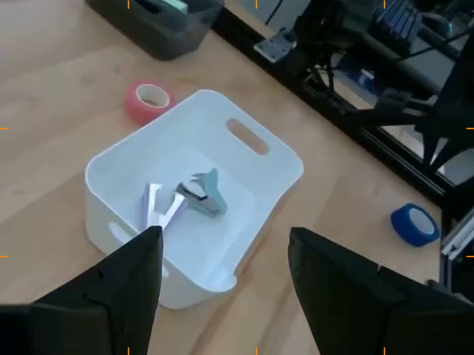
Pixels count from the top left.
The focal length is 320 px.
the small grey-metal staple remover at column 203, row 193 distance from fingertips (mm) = 228
